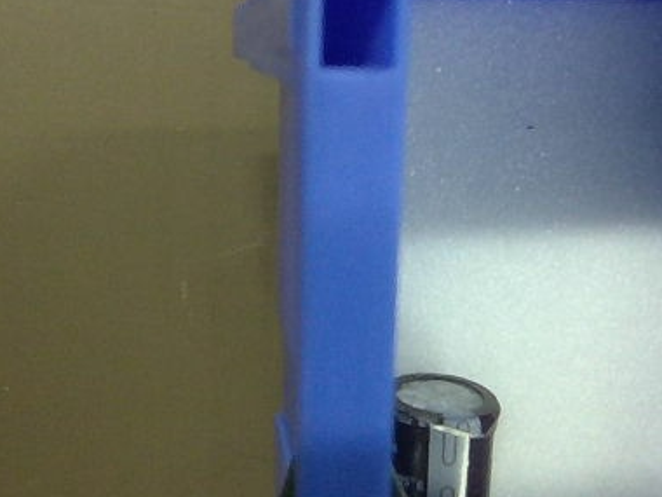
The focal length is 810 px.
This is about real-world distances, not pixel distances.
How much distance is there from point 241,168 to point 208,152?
0.014 meters

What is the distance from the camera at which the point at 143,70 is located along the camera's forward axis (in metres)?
0.295

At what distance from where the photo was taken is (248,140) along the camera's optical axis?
306 millimetres

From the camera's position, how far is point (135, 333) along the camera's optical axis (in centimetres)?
31.7

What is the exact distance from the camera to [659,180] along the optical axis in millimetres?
220

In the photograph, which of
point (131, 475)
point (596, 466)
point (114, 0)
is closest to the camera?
point (596, 466)

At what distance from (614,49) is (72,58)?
0.615ft

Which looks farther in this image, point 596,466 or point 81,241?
point 81,241

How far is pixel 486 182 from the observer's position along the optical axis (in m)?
0.214

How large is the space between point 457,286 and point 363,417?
133 millimetres

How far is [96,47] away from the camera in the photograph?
0.955 ft

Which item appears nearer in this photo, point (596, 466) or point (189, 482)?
point (596, 466)

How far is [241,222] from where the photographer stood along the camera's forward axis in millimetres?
312

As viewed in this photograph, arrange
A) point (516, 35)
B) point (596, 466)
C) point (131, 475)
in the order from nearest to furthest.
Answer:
point (516, 35) → point (596, 466) → point (131, 475)

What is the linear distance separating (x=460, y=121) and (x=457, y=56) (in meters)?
0.016

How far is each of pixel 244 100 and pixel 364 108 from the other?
22.8cm

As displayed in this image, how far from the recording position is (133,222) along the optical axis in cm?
30.7

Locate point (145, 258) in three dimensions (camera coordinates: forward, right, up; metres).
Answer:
(0.311, -0.072, -0.004)

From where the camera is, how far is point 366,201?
3.26 inches

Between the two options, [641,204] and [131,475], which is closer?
[641,204]

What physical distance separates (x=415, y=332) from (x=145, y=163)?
136 millimetres

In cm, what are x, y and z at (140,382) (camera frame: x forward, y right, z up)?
(32.3, -7.7, -5.4)

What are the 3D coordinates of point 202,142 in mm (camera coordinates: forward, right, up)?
(304, -49, 41)
